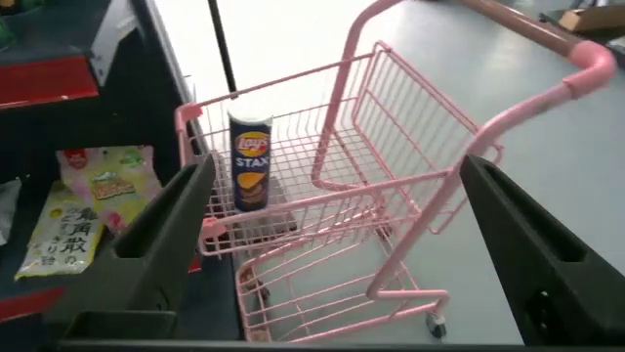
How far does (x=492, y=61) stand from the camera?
2.285 meters

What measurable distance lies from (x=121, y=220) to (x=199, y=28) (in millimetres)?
2238

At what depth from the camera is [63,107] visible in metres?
0.670

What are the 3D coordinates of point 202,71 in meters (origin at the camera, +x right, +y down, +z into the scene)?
(-0.704, -0.693, 2.095)

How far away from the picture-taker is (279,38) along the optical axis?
97.52 inches

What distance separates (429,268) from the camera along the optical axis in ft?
3.883

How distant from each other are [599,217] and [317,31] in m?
2.149

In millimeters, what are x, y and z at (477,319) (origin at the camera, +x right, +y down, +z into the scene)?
(557, 472, 1065)

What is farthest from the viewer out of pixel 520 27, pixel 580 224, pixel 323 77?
pixel 323 77

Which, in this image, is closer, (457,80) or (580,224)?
(580,224)

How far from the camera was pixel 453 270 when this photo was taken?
1.179 metres

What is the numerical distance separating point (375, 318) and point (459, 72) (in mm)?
1845

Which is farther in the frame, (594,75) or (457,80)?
(457,80)

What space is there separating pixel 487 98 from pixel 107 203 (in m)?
2.117

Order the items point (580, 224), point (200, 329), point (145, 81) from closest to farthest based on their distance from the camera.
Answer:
point (145, 81)
point (200, 329)
point (580, 224)

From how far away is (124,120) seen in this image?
0.727 metres

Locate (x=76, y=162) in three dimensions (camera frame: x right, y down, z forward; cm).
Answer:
(-42.4, -2.7, 58.1)

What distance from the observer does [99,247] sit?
0.661 metres

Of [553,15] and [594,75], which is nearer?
[594,75]

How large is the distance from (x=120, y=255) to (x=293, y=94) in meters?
2.006

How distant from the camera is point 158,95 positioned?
0.705m

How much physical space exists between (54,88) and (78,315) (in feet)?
1.271

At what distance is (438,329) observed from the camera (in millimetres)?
989
